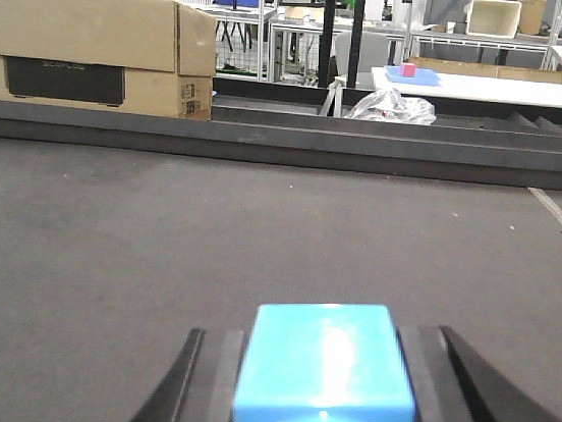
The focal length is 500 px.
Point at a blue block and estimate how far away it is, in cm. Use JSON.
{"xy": [324, 358], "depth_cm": 9.7}
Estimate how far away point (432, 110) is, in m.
1.642
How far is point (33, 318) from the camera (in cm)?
54.7
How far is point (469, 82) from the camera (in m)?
2.236
